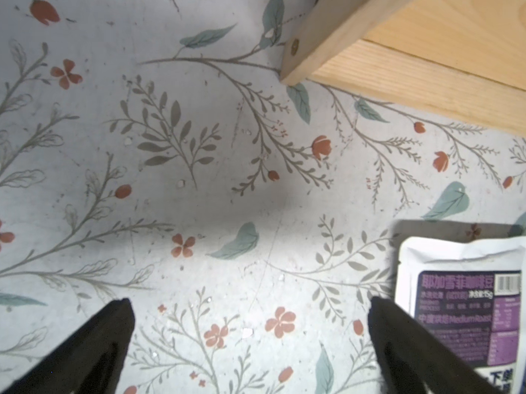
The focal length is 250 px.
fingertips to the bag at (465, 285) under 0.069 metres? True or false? false
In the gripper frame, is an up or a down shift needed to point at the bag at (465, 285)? down
